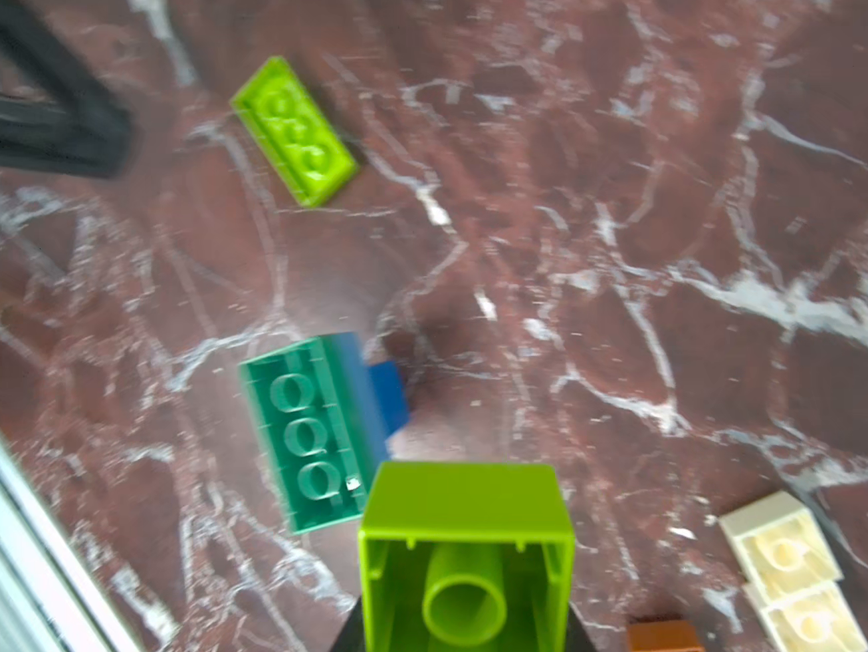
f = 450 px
the lime oblong brick near column 277, row 110 real width: 3.5cm
the lime oblong brick near column 277, row 110 depth estimate: 23.2cm
the lime oblong brick near column 277, row 110 longest dimension: 6.9cm
camera-to-lime green brick near column 467, row 539 distance: 6.5cm
